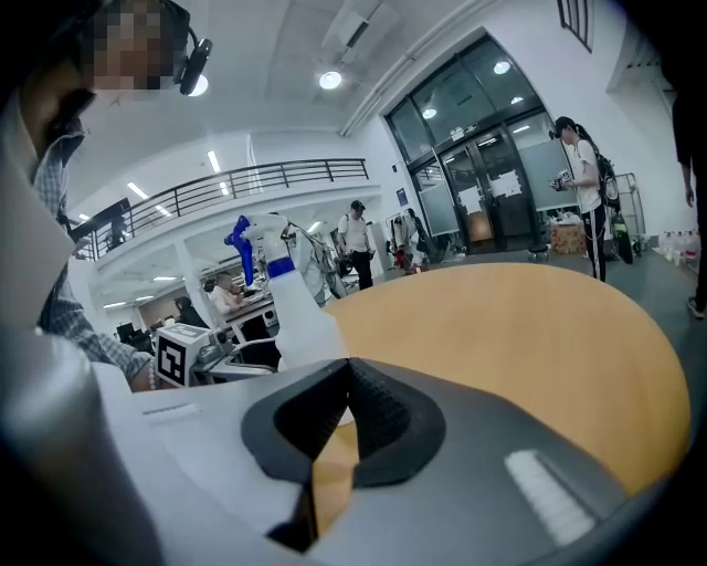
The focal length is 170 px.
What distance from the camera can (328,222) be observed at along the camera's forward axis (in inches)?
172.38

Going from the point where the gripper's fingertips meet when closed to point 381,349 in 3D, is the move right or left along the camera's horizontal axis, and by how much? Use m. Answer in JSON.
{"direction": "right", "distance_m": 0.062}

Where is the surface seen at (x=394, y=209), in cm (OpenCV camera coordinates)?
(99.3, -166.4, 378.0)

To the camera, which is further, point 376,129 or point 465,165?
point 376,129

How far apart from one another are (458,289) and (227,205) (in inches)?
136.02

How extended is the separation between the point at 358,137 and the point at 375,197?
1.753m

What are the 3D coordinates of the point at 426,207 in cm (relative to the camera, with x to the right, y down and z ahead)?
(168.1, -163.6, 347.4)

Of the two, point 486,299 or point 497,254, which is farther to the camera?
point 497,254

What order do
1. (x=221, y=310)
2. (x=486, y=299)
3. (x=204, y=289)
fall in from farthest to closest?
1. (x=204, y=289)
2. (x=221, y=310)
3. (x=486, y=299)

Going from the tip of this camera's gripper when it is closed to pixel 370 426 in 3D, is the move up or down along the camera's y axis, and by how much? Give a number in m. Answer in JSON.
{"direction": "down", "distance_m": 0.033}

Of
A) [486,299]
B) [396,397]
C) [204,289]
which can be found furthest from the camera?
[204,289]

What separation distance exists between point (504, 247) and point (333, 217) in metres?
3.923

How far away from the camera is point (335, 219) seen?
437.2 centimetres

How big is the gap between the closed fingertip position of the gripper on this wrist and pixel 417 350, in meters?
0.217

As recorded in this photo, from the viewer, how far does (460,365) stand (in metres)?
0.203

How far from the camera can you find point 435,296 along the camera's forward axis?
43.9 cm

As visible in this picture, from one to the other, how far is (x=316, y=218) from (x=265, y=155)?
6.157 feet

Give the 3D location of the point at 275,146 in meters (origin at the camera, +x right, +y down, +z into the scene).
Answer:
(-1.734, -2.943, 2.939)

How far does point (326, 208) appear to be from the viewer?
12.010 ft

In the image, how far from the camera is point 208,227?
2.290m

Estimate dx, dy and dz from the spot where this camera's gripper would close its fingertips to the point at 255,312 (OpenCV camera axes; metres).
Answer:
(-0.740, 0.204, 1.050)

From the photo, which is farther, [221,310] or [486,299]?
[221,310]

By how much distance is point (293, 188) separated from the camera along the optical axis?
2.994 m

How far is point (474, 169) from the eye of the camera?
233.4 centimetres

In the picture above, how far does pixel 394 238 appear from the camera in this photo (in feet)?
11.957

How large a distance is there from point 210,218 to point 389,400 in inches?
139.94

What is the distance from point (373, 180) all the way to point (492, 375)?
4.458 m
